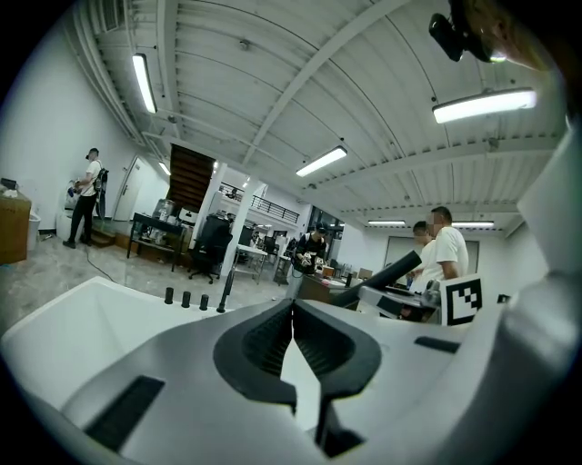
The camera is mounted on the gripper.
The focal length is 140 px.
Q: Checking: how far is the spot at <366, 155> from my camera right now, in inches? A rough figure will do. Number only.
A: 81
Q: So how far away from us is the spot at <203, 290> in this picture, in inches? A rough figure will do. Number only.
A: 78
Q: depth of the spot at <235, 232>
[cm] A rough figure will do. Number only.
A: 313
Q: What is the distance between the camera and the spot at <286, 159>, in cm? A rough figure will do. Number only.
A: 288
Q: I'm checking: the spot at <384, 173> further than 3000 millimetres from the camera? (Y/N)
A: N
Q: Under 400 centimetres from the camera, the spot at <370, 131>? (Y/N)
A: Y
